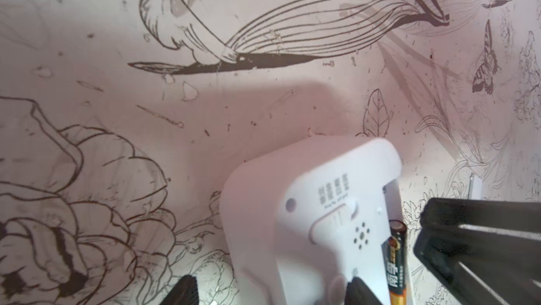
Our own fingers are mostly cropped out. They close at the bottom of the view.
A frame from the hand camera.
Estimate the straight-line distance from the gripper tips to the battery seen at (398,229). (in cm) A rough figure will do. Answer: 7 cm
